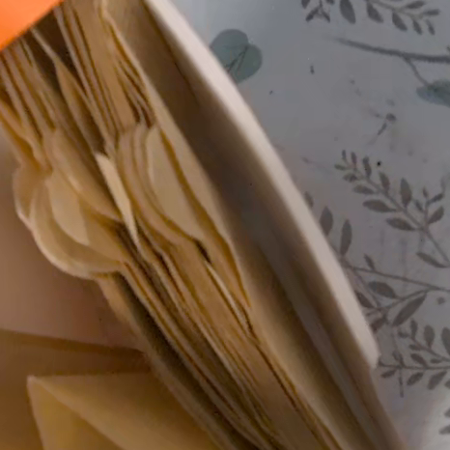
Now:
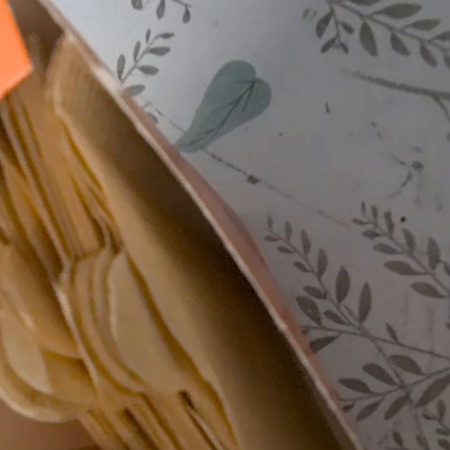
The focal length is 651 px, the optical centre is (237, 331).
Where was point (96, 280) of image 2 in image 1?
[135, 143]
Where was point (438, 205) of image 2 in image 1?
[410, 150]
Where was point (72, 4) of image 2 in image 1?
out of view
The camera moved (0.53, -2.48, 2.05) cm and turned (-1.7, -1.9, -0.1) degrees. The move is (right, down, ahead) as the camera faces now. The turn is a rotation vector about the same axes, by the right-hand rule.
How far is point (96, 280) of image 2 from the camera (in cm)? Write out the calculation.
Match in image 1: (135, 143)
Lens distortion: small, but non-square pixels can throw off triangulation
Estimated depth ≈ 8.2 cm
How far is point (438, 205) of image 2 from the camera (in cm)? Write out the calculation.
Match in image 1: (410, 150)
Lens distortion: small, but non-square pixels can throw off triangulation
Estimated depth ≈ 16.8 cm
